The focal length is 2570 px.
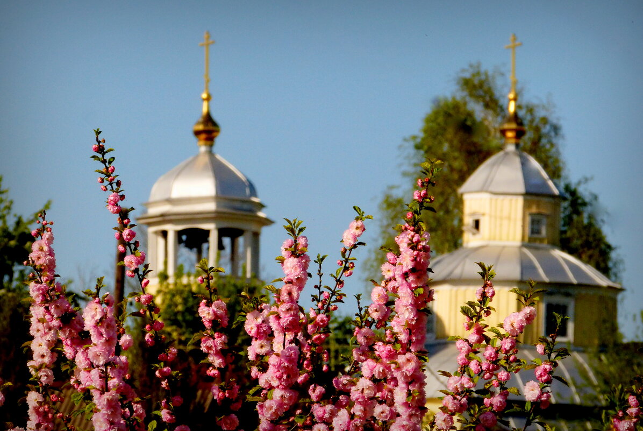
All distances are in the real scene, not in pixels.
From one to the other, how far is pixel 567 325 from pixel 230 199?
9649mm

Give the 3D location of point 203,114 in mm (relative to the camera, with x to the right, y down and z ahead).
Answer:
(-3534, -3011, 77000)

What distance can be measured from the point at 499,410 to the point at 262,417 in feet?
4.63

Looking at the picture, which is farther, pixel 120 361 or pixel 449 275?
pixel 449 275

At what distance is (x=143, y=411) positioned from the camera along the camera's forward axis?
15.4 m

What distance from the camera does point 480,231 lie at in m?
71.9

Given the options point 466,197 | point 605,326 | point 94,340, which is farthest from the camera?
point 466,197

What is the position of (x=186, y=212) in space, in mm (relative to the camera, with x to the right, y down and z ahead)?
(-3637, -73, 69437)

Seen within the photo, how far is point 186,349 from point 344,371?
3.29ft

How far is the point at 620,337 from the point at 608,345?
396mm

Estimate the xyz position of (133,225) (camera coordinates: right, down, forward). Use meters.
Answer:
(-1.16, 0.06, 15.81)

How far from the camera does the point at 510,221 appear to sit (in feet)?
234

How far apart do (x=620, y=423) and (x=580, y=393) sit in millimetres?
40557

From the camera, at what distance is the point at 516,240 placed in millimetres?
71187

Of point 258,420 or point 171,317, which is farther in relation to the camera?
point 171,317

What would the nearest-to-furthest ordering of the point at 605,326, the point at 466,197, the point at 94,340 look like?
the point at 94,340 < the point at 605,326 < the point at 466,197

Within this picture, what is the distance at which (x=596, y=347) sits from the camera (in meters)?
59.3

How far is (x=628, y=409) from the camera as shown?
17172mm

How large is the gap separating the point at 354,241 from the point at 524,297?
125 centimetres

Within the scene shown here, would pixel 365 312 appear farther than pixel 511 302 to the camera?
No

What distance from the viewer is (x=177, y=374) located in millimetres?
15687

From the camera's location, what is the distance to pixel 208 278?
15.7 meters

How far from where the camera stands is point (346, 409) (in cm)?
1508
